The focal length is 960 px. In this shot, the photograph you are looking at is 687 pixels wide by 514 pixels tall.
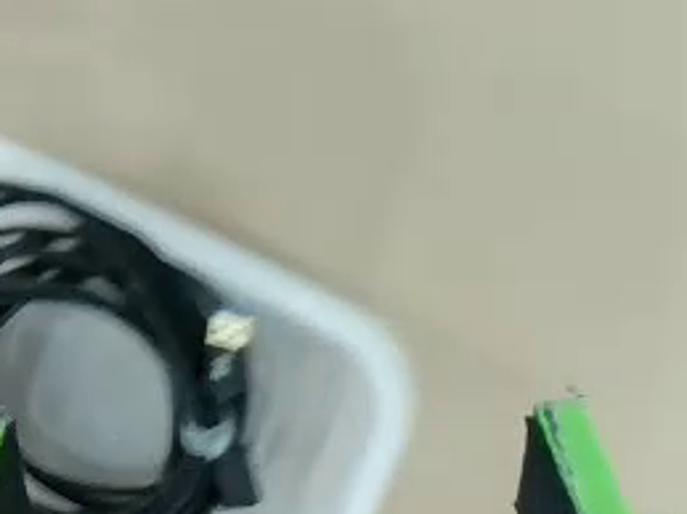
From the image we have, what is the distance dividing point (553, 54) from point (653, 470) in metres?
0.203

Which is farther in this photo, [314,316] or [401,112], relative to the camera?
[401,112]

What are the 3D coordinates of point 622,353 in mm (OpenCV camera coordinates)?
(130, 46, 436)

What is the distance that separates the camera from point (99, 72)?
1.448ft

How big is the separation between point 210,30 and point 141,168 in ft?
0.239

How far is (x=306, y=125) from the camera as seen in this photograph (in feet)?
1.438

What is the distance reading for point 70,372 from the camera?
1.412ft

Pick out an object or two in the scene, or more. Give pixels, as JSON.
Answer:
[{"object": "cables", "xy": [57, 398]}]

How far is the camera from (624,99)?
17.00 inches

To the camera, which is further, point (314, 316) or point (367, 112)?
point (367, 112)

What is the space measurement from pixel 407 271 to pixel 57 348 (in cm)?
16.5

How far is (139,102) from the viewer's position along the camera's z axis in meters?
0.441

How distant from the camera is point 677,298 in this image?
1.424 feet

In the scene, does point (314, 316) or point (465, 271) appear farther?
point (465, 271)

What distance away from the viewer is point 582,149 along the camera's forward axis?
1.422 feet

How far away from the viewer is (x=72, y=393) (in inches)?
16.96

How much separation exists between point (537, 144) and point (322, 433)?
0.164 metres

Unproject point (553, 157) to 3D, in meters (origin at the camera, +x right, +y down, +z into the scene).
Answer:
(0.097, -0.045, 0.434)
